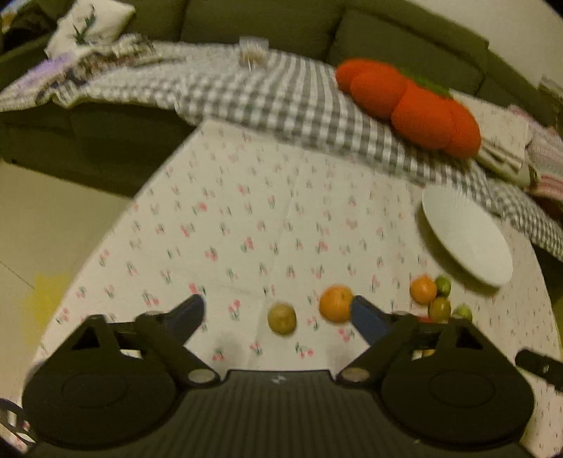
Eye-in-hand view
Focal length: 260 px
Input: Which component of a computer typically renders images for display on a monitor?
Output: The graphics processing unit (GPU).
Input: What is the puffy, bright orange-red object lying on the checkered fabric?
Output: It appears to be a soft cushion or pillow with rounded sections.
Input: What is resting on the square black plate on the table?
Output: The plate is round and white, and it is empty.
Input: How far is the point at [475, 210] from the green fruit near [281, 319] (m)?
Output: 0.433 meters.
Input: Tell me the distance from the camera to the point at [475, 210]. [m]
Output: 0.397 meters.
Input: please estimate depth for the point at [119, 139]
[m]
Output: 0.490 meters.
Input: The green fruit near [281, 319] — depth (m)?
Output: 0.215 meters.
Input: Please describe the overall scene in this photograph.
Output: A table covered with a light, patterned cloth holds several small fruits and a dish. Behind it is a dark green sofa draped with a checkered cloth and topped with cushions. Black gripper parts are visible along the bottom edge of the view.
